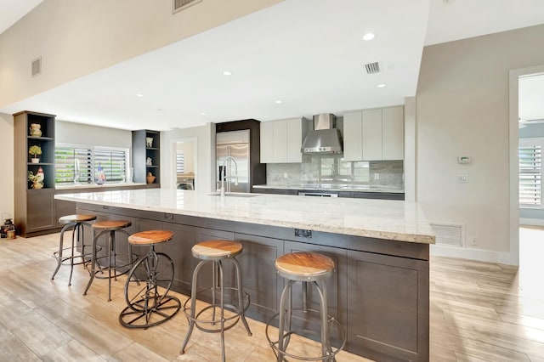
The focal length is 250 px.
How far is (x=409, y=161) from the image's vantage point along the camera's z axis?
12.5ft

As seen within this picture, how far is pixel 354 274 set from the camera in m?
1.59

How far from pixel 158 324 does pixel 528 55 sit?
17.0 feet

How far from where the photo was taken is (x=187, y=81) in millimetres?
3080

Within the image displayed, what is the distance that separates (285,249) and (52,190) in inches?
212

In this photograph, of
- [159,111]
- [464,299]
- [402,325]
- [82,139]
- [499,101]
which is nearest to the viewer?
[402,325]

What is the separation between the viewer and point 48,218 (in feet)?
16.0

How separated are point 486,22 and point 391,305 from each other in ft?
12.4

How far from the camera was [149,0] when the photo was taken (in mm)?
2455

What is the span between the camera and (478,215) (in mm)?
3475

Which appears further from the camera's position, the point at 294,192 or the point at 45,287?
the point at 294,192

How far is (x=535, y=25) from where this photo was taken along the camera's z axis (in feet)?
10.4

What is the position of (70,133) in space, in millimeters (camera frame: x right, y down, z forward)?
(-4465, -1048, 5555)

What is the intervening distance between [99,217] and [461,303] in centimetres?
408

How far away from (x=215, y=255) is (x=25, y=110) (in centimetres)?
532

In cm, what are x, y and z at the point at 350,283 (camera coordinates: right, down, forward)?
(51, 66, 161)

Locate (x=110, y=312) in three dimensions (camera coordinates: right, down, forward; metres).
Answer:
(-1.39, 1.13, 2.14)

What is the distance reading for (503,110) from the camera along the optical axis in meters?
3.32

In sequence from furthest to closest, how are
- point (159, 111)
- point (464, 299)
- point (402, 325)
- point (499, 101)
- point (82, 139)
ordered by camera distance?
point (82, 139) → point (159, 111) → point (499, 101) → point (464, 299) → point (402, 325)

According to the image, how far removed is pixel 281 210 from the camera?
1961mm

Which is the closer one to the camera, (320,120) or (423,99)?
(423,99)

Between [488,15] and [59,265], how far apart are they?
5.81 meters
